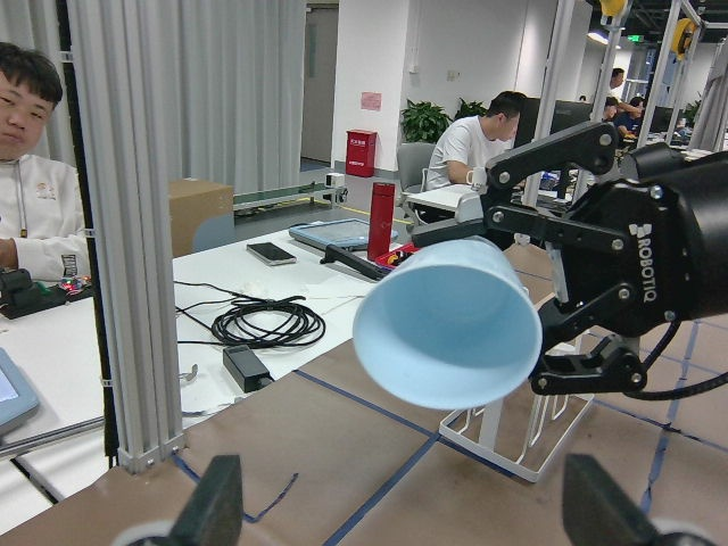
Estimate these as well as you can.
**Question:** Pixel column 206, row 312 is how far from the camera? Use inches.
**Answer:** 44.0 in.

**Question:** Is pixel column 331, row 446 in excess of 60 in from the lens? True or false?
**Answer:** False.

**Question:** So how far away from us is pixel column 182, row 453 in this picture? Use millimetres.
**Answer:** 596 mm.

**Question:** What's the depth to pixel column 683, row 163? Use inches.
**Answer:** 10.8 in.

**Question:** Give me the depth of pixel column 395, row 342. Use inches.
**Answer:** 11.5 in.

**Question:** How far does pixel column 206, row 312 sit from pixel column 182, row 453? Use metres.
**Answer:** 0.552 m.

